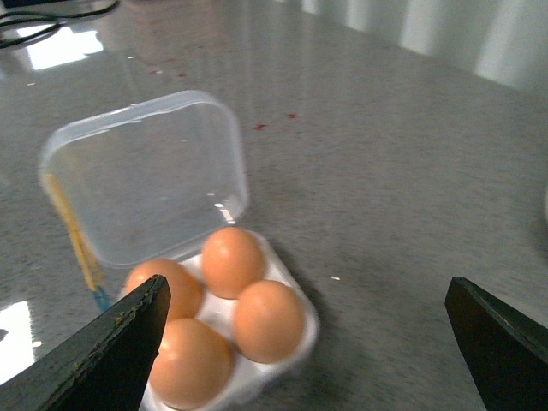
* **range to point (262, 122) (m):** 0.431
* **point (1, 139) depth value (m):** 0.437
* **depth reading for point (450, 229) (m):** 0.284
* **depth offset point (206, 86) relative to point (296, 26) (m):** -0.190
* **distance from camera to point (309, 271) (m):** 0.263
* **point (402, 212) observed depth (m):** 0.302
